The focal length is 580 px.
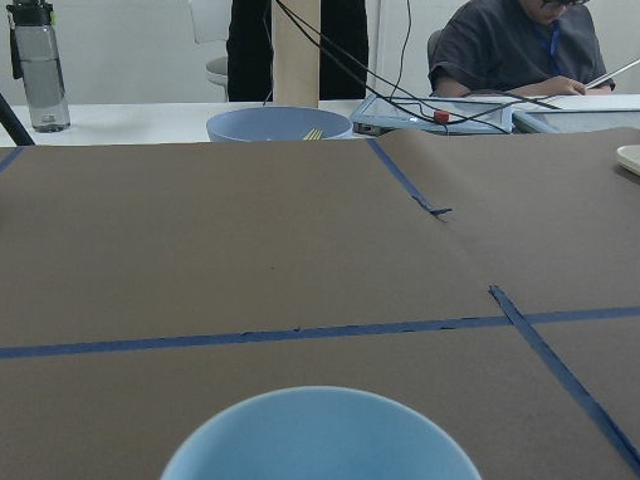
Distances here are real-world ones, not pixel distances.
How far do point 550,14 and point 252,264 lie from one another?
1.48m

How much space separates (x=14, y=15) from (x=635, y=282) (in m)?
1.03

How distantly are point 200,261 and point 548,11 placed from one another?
4.893 feet

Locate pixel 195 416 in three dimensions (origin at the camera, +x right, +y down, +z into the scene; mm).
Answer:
(-60, 85, 277)

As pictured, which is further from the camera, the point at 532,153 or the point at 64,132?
the point at 64,132

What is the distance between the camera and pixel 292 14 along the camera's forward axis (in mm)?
1186

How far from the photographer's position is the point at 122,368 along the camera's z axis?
308mm

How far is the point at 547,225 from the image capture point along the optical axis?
49.2 centimetres

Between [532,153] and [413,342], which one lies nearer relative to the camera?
[413,342]

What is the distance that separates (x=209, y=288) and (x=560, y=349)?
0.717ft

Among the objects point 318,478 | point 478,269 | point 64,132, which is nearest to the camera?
point 318,478

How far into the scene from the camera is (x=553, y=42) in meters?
1.64

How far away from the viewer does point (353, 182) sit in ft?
1.88

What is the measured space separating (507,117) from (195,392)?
97.4cm

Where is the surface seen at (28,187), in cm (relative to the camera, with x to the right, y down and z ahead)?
(-27.3, -4.9, 54.4)

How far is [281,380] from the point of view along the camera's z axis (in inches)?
11.91

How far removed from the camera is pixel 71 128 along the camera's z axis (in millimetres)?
1104

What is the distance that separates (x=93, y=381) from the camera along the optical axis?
0.977 feet

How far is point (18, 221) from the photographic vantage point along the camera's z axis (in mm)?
474

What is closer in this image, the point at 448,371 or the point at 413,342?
the point at 448,371

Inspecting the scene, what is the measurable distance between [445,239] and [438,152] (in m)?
0.23

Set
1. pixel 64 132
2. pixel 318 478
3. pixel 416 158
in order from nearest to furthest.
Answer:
1. pixel 318 478
2. pixel 416 158
3. pixel 64 132

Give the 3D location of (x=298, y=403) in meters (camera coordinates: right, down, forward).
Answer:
(-0.007, 0.054, 0.189)
